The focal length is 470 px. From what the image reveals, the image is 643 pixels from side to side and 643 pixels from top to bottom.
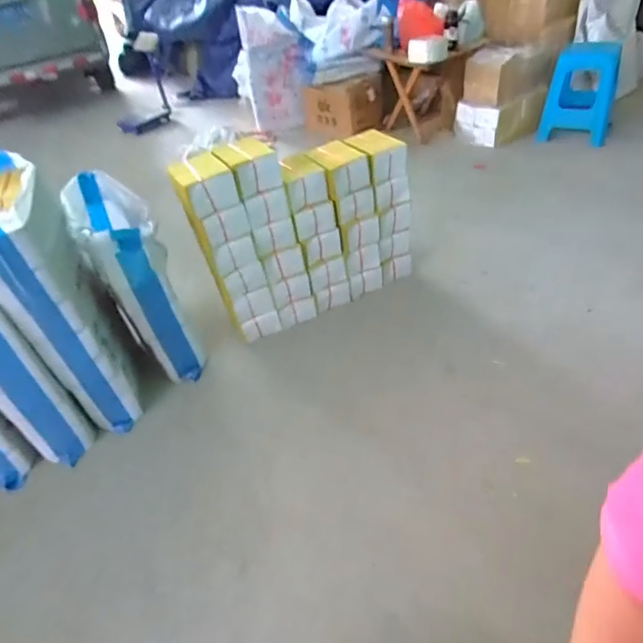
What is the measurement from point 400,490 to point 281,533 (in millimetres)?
350

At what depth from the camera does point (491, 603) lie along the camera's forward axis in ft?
3.67

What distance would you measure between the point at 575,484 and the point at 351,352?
0.92m

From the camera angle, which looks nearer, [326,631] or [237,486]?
[326,631]

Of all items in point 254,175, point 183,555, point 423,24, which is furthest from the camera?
point 423,24

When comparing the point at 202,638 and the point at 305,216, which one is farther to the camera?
the point at 305,216

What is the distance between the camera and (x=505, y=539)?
122.4 cm

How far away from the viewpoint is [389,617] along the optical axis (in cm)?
110.4

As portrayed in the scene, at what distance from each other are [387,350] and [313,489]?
76.7 cm

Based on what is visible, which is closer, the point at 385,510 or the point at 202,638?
the point at 202,638

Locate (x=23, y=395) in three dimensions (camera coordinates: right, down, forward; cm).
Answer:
(-85.3, 21.3, 135.3)

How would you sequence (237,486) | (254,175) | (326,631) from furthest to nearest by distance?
(254,175) → (237,486) → (326,631)

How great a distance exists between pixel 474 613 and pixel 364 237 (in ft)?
4.04

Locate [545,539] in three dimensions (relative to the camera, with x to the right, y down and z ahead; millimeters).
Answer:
(570, 554, 1202)

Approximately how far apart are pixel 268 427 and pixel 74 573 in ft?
2.01

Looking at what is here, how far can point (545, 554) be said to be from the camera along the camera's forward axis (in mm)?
1178

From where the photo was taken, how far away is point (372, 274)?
1888 mm

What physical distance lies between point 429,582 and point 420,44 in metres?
2.44

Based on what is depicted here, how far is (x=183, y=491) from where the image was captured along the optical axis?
52.83 inches

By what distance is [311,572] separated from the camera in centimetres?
118.2

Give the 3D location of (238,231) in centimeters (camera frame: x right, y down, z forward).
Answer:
(-27.0, -29.2, 152.7)

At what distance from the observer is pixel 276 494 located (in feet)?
4.34

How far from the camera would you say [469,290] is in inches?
79.46
